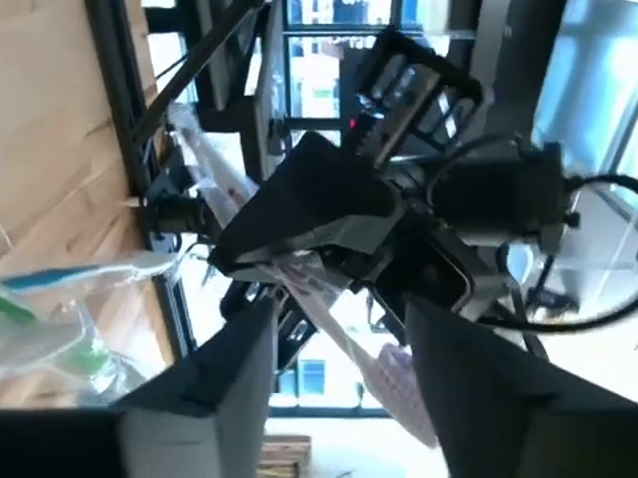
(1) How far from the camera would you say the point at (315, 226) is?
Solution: 0.170 metres.
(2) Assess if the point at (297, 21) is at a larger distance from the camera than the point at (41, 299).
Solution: Yes.
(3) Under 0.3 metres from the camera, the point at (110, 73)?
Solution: No.
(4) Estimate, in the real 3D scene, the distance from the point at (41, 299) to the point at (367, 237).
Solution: 0.224 metres.
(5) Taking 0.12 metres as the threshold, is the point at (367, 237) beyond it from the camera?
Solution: Yes.
